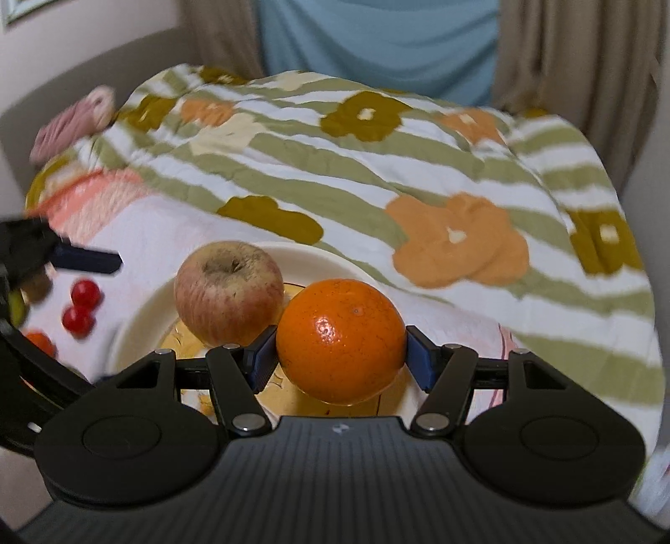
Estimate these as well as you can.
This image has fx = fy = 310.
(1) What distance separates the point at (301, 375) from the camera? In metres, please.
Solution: ~0.116 m.
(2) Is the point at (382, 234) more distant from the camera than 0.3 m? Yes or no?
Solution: Yes.
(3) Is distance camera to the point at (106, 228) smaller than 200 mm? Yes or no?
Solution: No.
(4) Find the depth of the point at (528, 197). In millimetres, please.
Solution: ~536 mm.
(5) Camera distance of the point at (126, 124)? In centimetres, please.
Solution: ~83.5 cm.
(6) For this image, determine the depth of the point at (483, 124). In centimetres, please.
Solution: ~81.9 cm.
